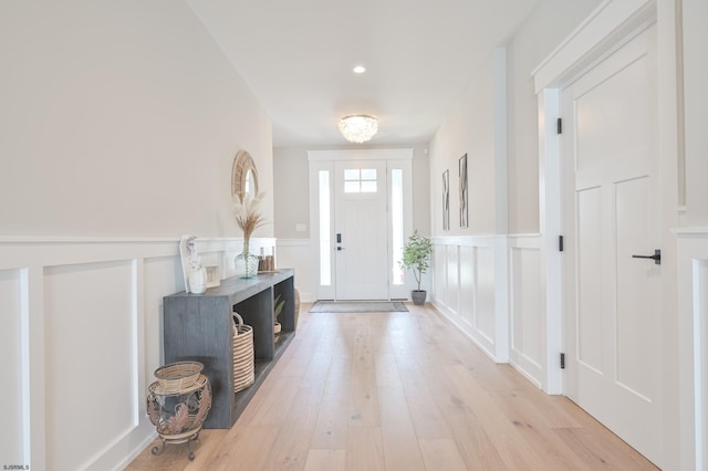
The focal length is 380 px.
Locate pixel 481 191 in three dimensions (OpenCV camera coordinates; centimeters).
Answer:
(109, -37, 329)

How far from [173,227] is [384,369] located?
1726 millimetres

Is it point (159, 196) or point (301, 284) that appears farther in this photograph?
point (301, 284)

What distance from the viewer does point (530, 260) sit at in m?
2.57

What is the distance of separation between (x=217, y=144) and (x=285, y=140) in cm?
296

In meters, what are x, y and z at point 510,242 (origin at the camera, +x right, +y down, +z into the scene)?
(1.17, 0.05, 2.88)

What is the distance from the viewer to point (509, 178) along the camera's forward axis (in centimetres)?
291

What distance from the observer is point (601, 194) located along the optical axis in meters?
1.93

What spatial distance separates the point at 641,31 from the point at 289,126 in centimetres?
391

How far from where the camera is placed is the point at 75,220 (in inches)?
54.6

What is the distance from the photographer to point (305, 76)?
11.2ft

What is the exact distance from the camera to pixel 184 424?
1.66 m

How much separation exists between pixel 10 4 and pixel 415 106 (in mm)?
3620

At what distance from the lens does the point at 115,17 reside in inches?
63.9

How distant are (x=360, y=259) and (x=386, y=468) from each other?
4434 mm

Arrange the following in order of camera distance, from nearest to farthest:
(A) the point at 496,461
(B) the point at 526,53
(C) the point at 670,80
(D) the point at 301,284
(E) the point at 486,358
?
(C) the point at 670,80 → (A) the point at 496,461 → (B) the point at 526,53 → (E) the point at 486,358 → (D) the point at 301,284

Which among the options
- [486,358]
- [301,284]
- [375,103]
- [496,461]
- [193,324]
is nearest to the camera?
[496,461]

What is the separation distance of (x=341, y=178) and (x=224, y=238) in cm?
327

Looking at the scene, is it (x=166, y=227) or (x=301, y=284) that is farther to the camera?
(x=301, y=284)

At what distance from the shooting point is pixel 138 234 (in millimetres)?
1776

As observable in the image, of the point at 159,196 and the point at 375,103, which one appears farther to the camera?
the point at 375,103

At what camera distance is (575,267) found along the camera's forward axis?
216cm

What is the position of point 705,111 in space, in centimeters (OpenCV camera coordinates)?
(111, -39, 121)
